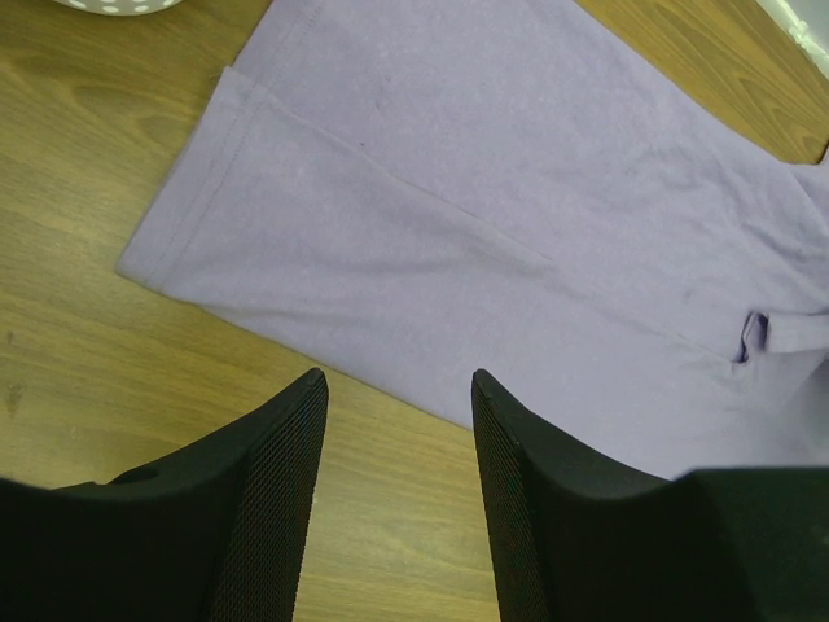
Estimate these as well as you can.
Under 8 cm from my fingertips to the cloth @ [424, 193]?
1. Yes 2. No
2. No
